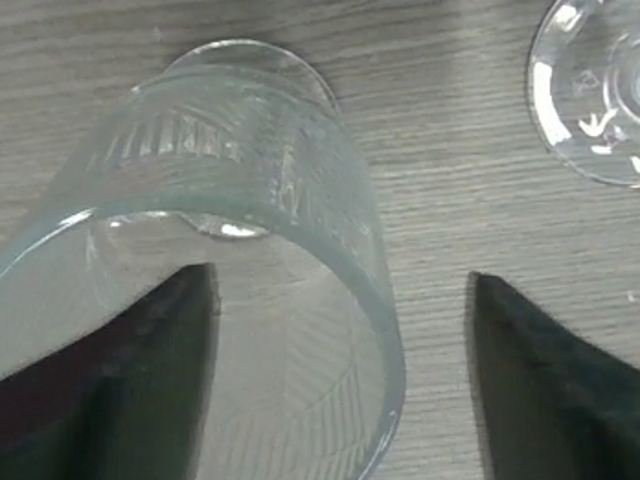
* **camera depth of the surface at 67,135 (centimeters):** 22
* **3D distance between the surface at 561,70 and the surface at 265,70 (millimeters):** 80
